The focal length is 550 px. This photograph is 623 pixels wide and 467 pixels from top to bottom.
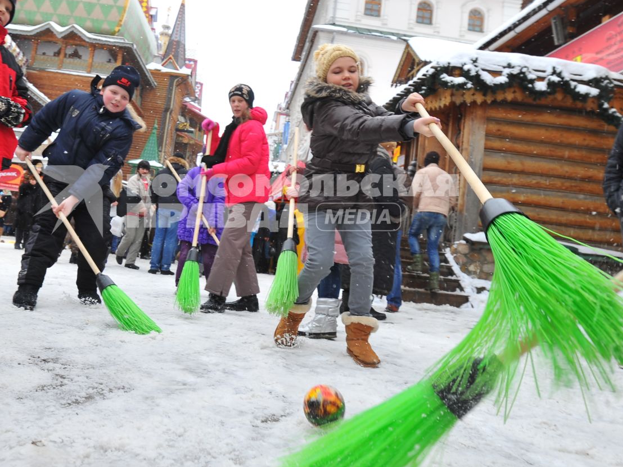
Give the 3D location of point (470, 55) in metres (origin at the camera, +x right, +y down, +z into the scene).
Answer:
(2.44, -2.78, 8.73)

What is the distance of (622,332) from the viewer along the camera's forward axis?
1.43 metres

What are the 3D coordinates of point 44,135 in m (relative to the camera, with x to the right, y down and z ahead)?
(-1.99, -0.73, 3.81)

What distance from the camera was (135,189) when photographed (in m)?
9.37

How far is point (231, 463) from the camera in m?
1.55

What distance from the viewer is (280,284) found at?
3.79m

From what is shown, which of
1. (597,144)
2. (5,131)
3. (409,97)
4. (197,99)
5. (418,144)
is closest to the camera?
(409,97)

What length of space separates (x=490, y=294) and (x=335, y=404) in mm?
637

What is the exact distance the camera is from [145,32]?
26.6m

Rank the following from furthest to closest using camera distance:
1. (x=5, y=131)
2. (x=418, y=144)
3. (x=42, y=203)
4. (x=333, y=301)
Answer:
(x=418, y=144), (x=42, y=203), (x=333, y=301), (x=5, y=131)

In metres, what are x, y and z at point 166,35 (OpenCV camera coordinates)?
(-11.59, -15.82, 41.47)

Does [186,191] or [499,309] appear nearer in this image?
[499,309]

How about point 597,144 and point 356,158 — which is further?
point 597,144

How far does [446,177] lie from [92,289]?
4.61 m

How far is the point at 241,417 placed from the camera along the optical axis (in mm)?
1951

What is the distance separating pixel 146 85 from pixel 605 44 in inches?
837

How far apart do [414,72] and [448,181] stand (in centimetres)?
535

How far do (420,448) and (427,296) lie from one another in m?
6.32

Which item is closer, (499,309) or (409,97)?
(499,309)

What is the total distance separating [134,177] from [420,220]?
5199mm

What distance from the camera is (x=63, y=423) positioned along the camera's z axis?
1629 millimetres

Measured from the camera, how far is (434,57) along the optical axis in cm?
885

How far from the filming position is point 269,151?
4.78 metres
